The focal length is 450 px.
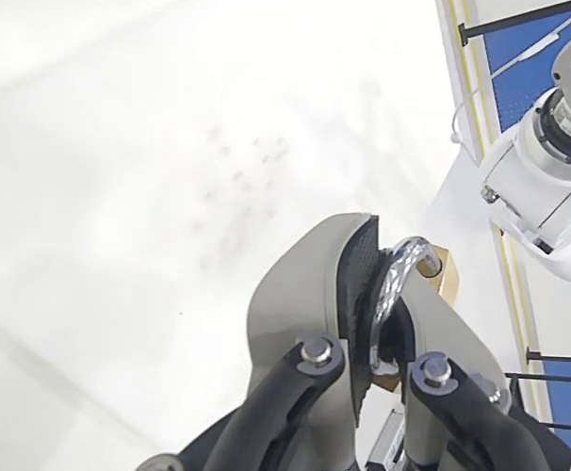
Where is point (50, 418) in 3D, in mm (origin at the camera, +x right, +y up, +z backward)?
(-105, -83, -220)

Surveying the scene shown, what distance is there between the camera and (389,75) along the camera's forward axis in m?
0.508

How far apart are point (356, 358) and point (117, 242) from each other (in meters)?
0.175

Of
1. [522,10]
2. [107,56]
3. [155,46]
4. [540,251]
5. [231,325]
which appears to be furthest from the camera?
[522,10]

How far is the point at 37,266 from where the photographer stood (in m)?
0.220

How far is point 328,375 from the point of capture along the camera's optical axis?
85mm

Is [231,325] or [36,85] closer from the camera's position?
[36,85]

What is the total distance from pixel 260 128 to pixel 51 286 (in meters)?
0.172

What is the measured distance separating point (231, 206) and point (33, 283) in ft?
0.407

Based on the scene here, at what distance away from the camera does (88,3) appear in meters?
0.243

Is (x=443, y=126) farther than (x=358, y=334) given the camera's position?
Yes

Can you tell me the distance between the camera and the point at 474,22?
2.647m

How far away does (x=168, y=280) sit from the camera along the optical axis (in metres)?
0.271

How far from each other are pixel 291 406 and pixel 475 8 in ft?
10.168

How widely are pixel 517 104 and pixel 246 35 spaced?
2.840m

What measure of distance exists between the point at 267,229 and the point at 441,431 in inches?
10.37

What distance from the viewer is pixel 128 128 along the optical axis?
0.842ft

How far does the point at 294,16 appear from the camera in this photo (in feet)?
1.215

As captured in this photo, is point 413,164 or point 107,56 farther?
point 413,164

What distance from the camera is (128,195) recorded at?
25.4 cm

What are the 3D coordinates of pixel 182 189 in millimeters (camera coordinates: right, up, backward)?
(-58, 26, -280)

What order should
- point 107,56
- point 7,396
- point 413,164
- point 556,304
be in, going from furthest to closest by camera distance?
point 556,304 → point 413,164 → point 107,56 → point 7,396

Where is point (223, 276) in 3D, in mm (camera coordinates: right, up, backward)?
(-39, -26, -303)
